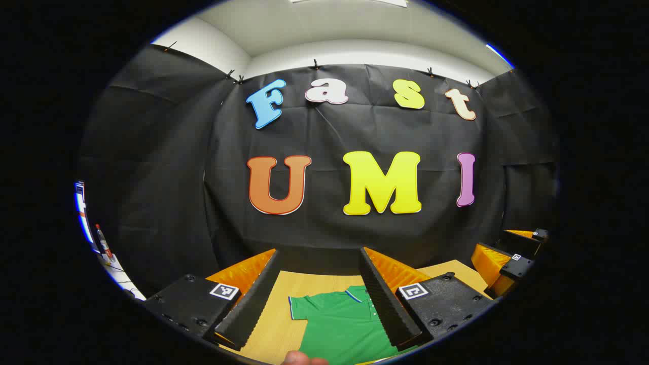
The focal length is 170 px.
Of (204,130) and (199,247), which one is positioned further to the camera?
(204,130)

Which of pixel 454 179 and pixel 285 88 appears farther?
pixel 285 88

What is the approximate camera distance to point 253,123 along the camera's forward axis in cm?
75.7

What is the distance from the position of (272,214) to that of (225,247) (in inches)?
14.37

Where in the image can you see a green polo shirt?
(339, 325)

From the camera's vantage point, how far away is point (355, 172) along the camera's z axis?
67.8 cm

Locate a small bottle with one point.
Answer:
[103, 244]

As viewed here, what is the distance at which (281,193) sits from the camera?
70.5cm

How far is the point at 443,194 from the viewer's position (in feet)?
1.951

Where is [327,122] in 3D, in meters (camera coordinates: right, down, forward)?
(0.017, -0.336, 0.714)

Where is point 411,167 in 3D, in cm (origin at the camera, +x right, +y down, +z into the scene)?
(39.3, -8.9, 64.8)

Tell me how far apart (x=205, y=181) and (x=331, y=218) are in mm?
661

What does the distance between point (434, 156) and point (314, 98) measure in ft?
2.252

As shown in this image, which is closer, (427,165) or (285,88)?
(427,165)

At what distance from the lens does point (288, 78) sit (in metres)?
0.777

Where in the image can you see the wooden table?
(269, 330)

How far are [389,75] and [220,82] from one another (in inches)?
42.25

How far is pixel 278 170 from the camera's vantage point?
28.17 inches

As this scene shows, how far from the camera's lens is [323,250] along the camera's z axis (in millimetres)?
667

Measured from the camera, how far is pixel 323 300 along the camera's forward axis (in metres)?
0.439
